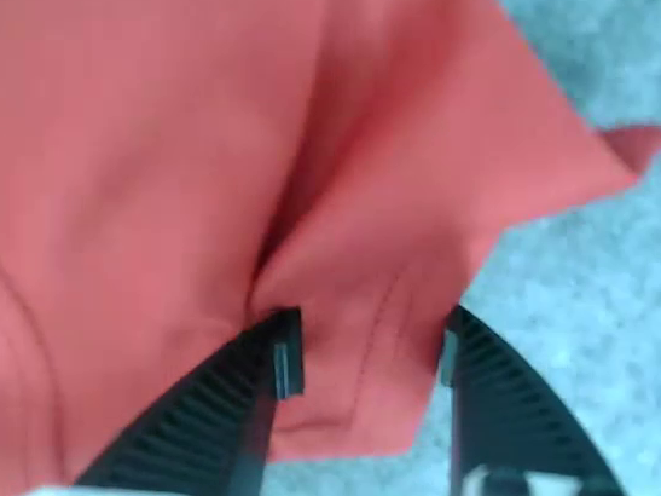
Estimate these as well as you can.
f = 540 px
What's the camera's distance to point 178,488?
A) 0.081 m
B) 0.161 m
A
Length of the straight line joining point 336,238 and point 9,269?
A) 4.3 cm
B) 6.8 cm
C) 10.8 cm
B
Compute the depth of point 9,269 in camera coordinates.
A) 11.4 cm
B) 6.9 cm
A
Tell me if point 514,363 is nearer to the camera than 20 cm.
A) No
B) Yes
B
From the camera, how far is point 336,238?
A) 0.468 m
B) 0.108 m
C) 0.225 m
B
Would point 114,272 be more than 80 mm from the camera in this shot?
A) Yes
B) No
A
